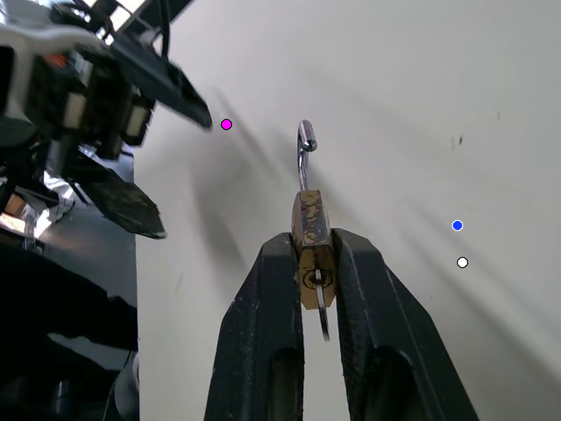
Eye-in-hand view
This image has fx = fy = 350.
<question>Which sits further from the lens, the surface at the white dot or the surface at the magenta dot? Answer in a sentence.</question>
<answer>My answer is the surface at the magenta dot.</answer>
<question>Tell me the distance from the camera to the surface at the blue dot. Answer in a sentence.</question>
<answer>The surface at the blue dot sits about 15.1 centimetres away.</answer>
